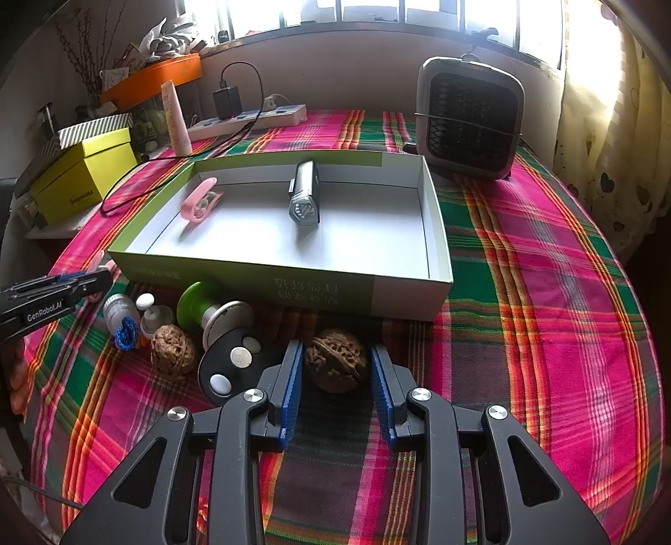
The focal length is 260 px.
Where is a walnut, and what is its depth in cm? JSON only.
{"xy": [336, 364], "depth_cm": 10.7}
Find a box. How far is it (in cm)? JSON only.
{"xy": [376, 256], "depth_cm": 17.2}
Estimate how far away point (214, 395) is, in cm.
9.6
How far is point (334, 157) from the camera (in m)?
0.217
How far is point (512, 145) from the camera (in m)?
0.195
